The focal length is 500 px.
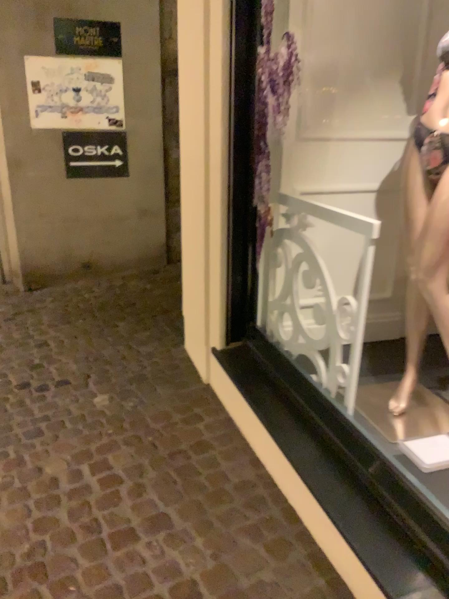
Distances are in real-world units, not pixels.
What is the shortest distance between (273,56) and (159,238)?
3.10 m

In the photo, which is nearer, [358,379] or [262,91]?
[262,91]

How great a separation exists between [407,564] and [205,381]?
1594mm

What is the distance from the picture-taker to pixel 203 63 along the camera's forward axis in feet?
7.51

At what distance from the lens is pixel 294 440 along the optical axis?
72.7 inches

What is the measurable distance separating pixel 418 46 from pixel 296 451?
71.3 inches

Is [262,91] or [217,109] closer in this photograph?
[262,91]

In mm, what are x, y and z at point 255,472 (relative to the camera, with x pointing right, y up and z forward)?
(127, -727, 2033)

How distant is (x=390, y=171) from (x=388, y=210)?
0.61 ft

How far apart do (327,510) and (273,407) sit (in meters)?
0.55

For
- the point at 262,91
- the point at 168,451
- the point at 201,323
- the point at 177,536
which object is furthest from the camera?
the point at 201,323

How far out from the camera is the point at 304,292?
233cm

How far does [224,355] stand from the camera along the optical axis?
249cm

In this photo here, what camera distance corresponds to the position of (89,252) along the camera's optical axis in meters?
4.77

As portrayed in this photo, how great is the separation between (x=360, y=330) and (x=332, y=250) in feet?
2.09

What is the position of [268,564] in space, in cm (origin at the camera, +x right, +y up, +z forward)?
(14, -85, 158)

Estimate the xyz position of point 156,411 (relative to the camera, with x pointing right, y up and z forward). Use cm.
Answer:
(-34, -60, 252)

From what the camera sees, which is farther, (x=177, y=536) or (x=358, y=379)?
(x=358, y=379)

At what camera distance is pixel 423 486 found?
5.15ft

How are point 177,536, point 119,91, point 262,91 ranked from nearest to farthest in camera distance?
point 177,536, point 262,91, point 119,91

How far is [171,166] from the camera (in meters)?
4.91

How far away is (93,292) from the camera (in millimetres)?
4371

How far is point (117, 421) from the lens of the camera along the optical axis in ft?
8.02
